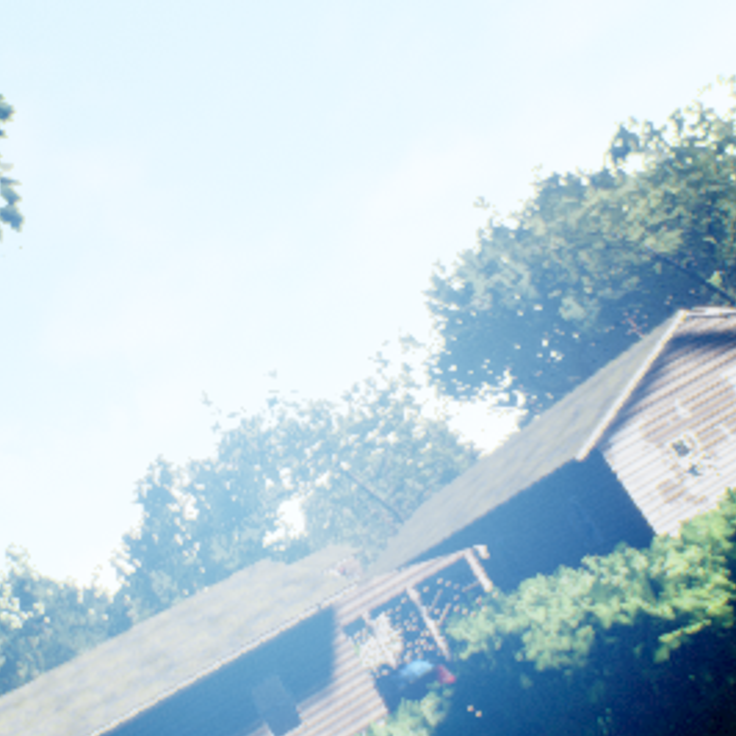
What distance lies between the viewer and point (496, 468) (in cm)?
3483

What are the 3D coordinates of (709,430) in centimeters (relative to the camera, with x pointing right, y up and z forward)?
(997, -187, 2799)

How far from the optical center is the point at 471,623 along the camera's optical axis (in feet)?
43.5

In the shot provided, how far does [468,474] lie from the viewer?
1581 inches

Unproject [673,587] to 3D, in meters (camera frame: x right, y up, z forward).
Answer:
(2.38, -1.76, 7.43)

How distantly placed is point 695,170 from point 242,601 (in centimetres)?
7095

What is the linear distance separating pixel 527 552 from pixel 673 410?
7105 millimetres

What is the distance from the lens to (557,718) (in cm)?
1061

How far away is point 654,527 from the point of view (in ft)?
84.9

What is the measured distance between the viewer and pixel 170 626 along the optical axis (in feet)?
84.9

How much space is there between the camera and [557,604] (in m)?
10.3

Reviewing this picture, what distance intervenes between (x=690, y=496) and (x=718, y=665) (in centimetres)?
2157

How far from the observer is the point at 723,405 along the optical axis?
28.6 metres

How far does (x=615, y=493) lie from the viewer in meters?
26.5

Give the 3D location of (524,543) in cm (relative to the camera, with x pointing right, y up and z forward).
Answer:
(514, -603, 3125)

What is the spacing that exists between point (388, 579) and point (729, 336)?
13614mm
